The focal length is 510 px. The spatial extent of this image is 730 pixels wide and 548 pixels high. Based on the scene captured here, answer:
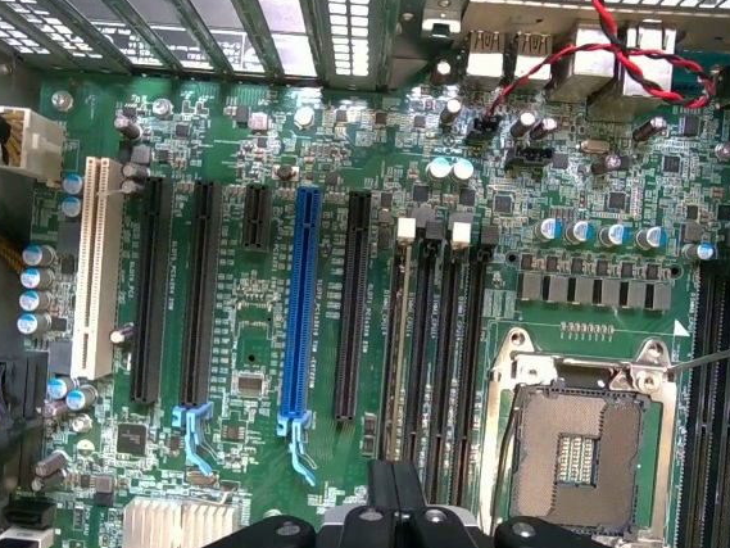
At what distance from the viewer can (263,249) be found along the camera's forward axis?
203 millimetres

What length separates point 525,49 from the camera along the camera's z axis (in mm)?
192

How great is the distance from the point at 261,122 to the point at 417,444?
0.481ft

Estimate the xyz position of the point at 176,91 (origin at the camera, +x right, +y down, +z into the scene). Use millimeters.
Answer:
(-78, -75, 208)

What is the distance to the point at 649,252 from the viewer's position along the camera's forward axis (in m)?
0.21

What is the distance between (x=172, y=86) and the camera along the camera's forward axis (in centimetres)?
20.8

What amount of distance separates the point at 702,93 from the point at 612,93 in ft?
0.16

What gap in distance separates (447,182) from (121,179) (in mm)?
131

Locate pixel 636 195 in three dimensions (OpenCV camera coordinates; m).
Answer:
(0.111, -0.032, 0.208)

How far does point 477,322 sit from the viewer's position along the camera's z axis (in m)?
0.20

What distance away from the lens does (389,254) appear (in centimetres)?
20.8

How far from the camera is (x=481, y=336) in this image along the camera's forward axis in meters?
0.21

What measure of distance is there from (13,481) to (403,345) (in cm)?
16.1

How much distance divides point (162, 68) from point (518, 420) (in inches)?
7.99

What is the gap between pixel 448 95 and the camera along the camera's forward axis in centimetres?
20.8

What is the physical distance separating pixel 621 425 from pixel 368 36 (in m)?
0.18

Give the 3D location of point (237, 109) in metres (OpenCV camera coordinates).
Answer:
(-0.052, -0.067, 0.207)

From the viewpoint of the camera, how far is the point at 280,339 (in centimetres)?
20.7
